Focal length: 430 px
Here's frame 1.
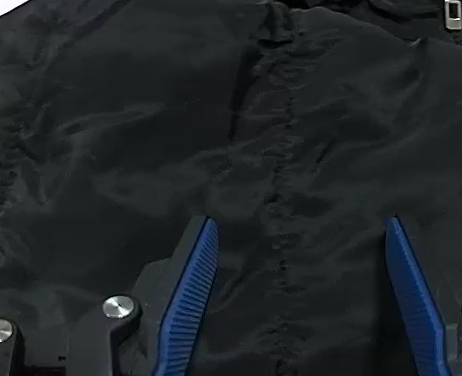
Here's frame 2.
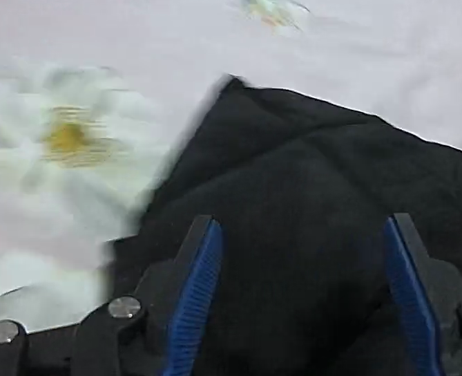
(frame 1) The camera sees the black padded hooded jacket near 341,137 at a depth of 15 centimetres.
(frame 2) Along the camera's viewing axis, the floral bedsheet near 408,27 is 41 centimetres out.
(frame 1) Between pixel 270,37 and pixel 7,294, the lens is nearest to pixel 7,294.
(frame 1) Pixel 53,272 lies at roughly 12 centimetres from the camera.
